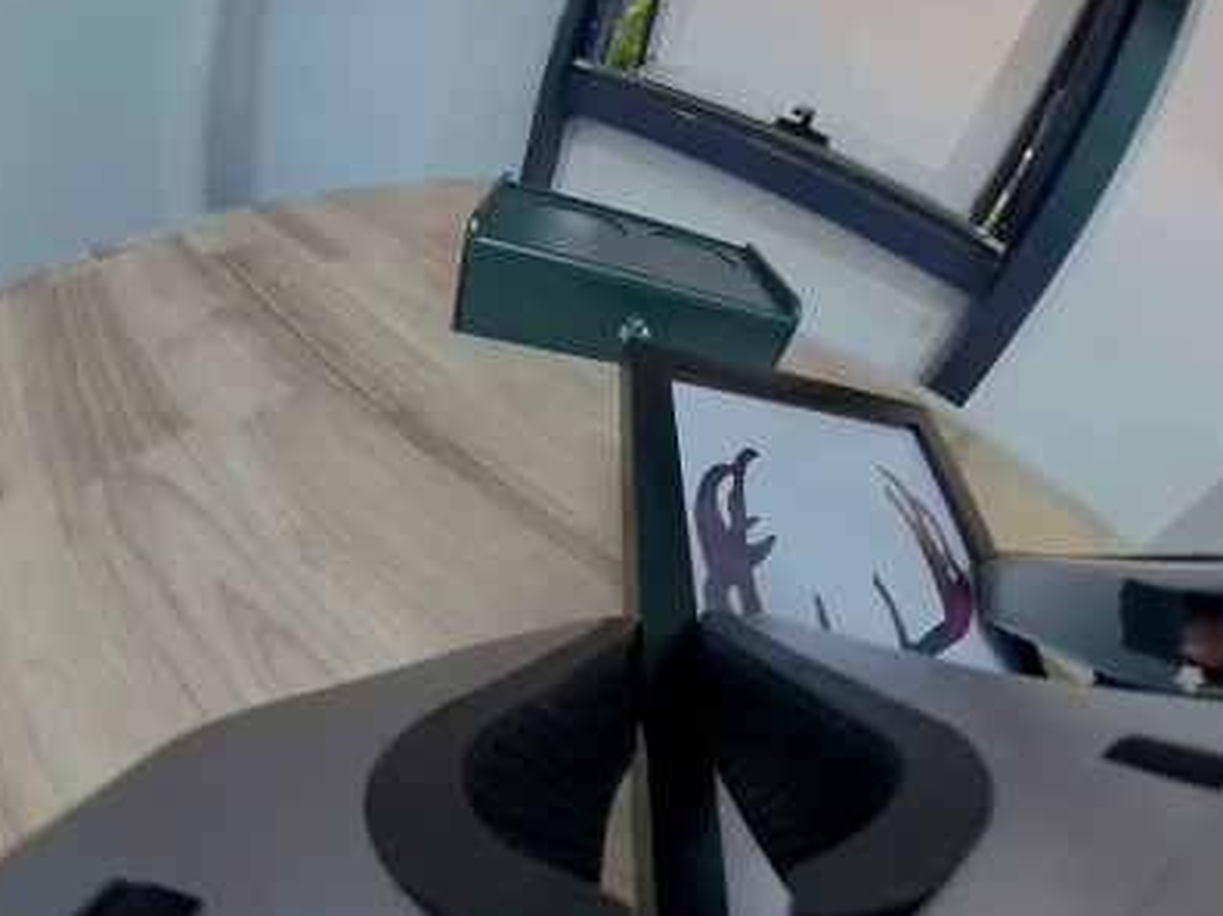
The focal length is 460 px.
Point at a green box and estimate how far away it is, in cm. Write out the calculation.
Pixel: (630, 283)
Edge pixels: (461, 250), (795, 333)
Apparent size = √((795 - 461)² + (333 - 250)²) = 344 px
Actual size ≈ 24.0 cm
Distance = focal length · actual size / apparent size = 460 · 24.0 / 344 = 32.1 cm
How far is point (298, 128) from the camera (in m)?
0.761
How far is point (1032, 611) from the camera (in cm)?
12.4
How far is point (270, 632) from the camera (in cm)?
12.6
